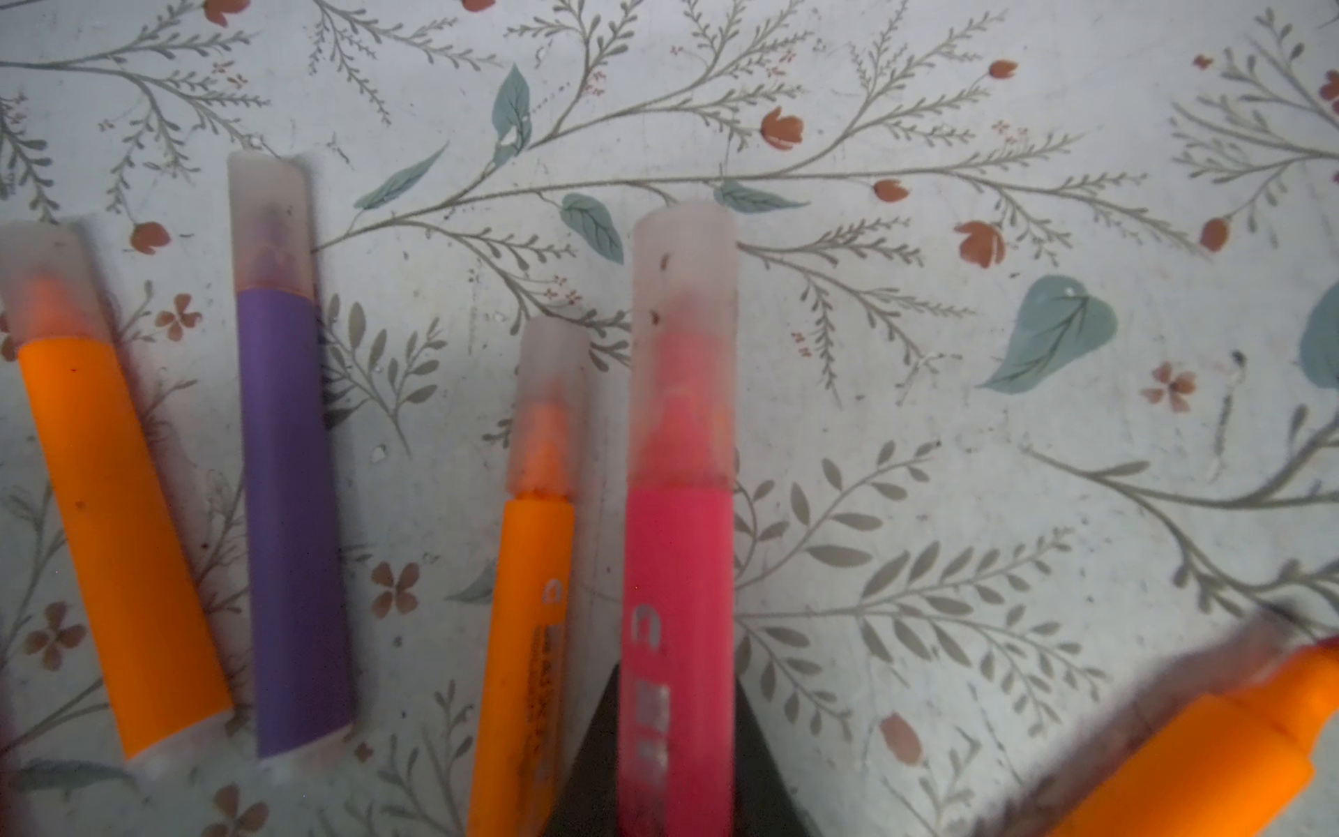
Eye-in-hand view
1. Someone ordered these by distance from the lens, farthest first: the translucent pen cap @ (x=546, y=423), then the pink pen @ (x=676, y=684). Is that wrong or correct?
Correct.
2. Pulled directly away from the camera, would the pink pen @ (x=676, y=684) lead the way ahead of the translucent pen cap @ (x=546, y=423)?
No.
